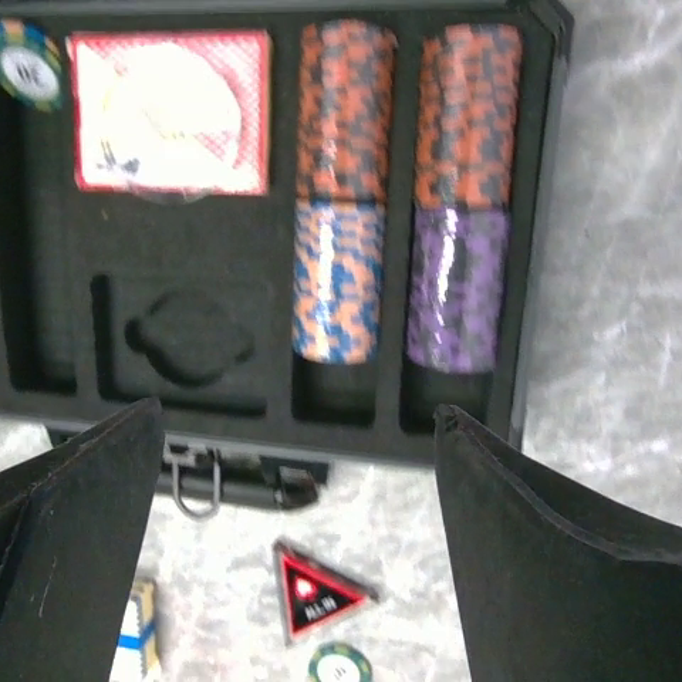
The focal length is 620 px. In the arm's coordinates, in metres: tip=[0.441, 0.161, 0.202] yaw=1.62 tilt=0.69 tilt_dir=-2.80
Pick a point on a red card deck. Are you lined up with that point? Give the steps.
Red card deck: at (171, 111)
Where the gripper would land if lowered straight down: (373, 321)
Gap right in the image: about -0.089 m
Gap up in the image: about 0.089 m
Image right, in the arm's axes = (cos(yaw), sin(yaw)) = (cos(1.62), sin(1.62)) = (-0.049, 0.999)
Image up, in the arm's axes = (-sin(yaw), cos(yaw)) = (-0.999, -0.049)
Move = gap right * image right + gap up * image up = -0.089 * (-0.049, 0.999) + 0.089 * (-0.999, -0.049) = (-0.085, -0.093) m
New position = tip + move = (0.441, 0.161) + (-0.085, -0.093) = (0.356, 0.068) m
Length of the move = sqrt((-0.085)^2 + (-0.093)^2) = 0.126 m
Lined up (within 0.02 m)? 0.126 >= 0.02, so no
